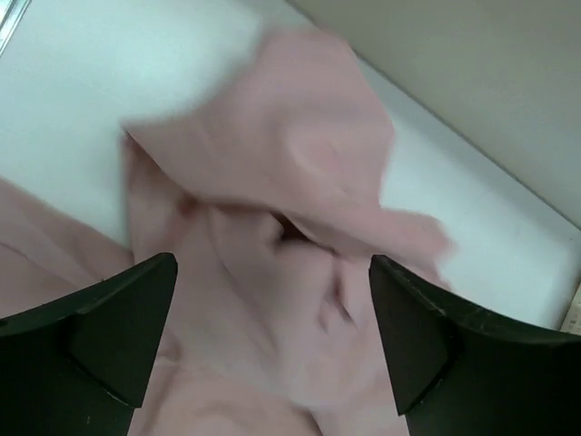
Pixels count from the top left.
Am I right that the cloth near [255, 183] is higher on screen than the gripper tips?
Yes.

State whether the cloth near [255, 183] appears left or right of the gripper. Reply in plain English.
The lateral correction needed for the cloth near [255, 183] is to the left.

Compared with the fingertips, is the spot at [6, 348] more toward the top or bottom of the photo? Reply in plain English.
The spot at [6, 348] is closer to the bottom edge than the fingertips.

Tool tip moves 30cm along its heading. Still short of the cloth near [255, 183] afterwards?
No

